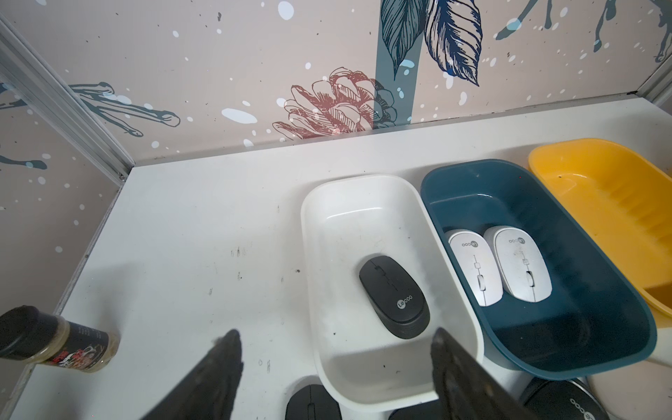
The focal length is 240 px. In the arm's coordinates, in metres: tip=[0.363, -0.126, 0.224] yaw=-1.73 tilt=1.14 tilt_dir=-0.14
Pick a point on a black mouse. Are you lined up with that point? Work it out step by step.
Black mouse: pixel (393, 289)
Where the gripper would land, going straight down: (341, 381)
Gap right in the picture: about 0.064 m
Gap up in the picture: about 0.083 m
Picture right, in the arm's axes = (cos(yaw), sin(yaw)) = (cos(-1.73), sin(-1.73)) = (-0.159, -0.987)
Picture up, in the arm's axes = (-sin(yaw), cos(yaw)) = (0.987, -0.159)
Move = gap right * picture right + gap up * picture up = 0.064 * (-0.159, -0.987) + 0.083 * (0.987, -0.159) = (0.072, -0.076) m
Goal = tip + move = (0.363, -0.126) + (0.072, -0.076) = (0.435, -0.202) m
Length of the move = sqrt(0.072^2 + (-0.076)^2) = 0.105 m
Lined up (within 0.02 m)? 0.105 >= 0.02, so no
